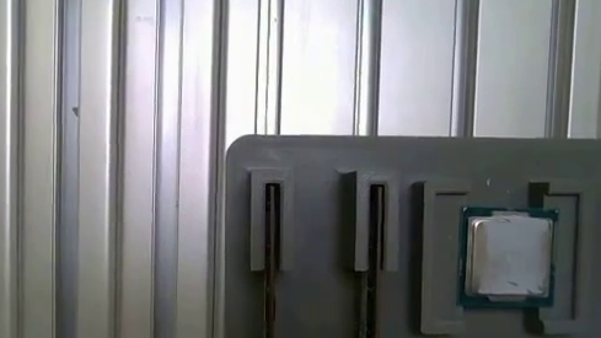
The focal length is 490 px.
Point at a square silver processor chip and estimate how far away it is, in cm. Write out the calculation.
Location: (509, 243)
Edges: (507, 298), (511, 212)
Apparent span = √((511 − 507)² + (298 − 212)²) = 86 px
Real span ≈ 3.2 cm
Distance from the camera = focal length × real span / apparent span = 490 × 3.2 / 86 = 18.2 cm
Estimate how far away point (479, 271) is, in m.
0.178
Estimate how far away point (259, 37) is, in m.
0.192
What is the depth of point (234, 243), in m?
0.189
